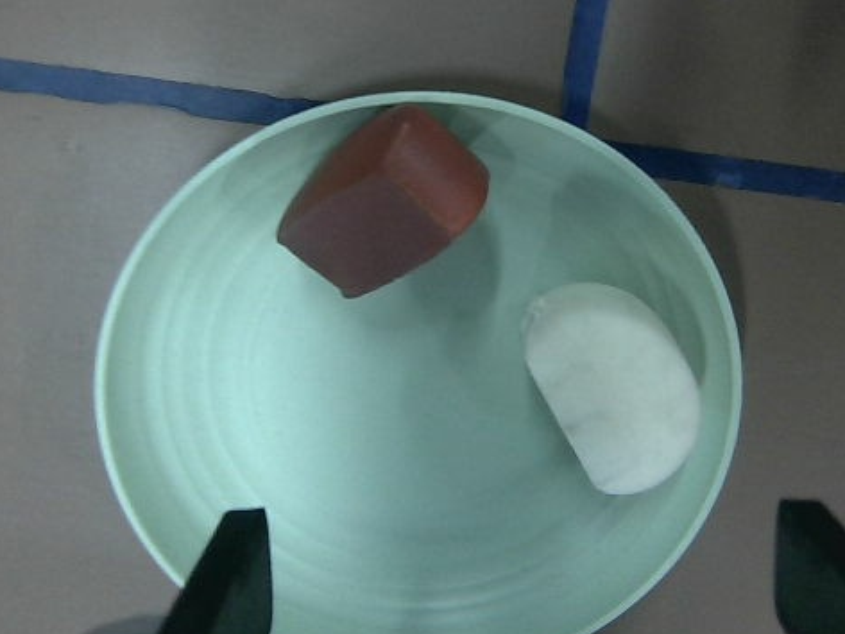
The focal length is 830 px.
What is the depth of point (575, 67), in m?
0.258
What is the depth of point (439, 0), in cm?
25.2
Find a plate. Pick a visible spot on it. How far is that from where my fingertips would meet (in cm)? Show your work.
Where the fingertips would meet: at (516, 528), depth: about 16.0 cm
Plate: at (441, 523), depth: about 29.1 cm
Ahead = object depth - fingertip depth = 29.1 - 16.0 = 13.1 cm
Right of the fingertips: about -1.6 cm
Down from the fingertips: about 4.5 cm
Total distance = sqrt(ahead^2 + right^2 + down^2) = sqrt(13.1^2 + (-1.6)^2 + 4.5^2) = 13.9 cm
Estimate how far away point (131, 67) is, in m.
0.255
